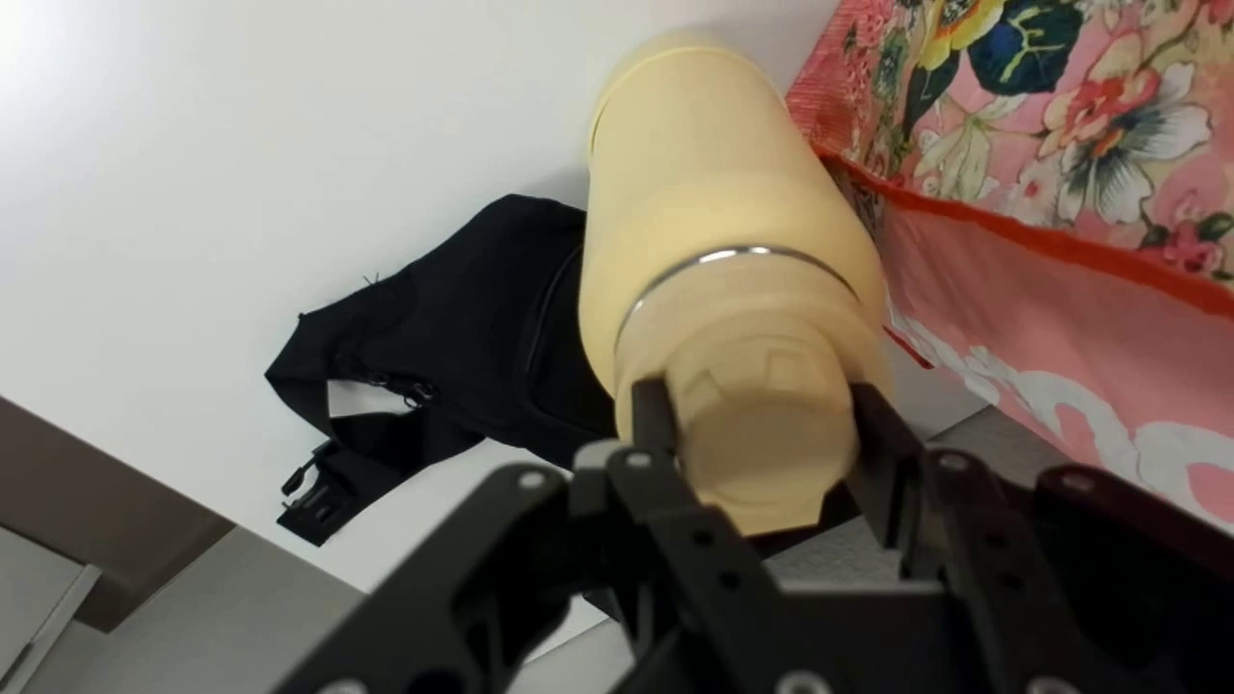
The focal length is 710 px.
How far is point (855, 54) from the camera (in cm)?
31.4
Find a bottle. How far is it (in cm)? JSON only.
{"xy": [730, 295], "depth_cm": 16.9}
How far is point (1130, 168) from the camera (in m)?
0.169
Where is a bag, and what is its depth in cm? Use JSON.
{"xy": [456, 333], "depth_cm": 37.3}
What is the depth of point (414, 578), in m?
0.095
